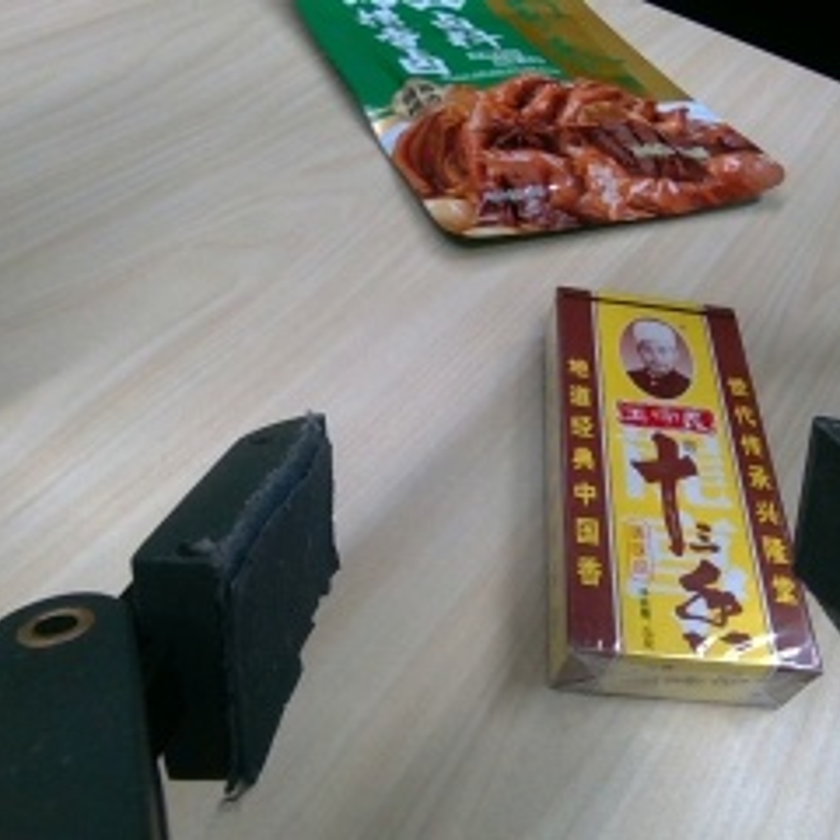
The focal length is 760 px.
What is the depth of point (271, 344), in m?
0.237
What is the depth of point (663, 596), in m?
0.174
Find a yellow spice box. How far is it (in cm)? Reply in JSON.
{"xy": [677, 610], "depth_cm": 17.2}
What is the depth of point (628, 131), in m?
0.331
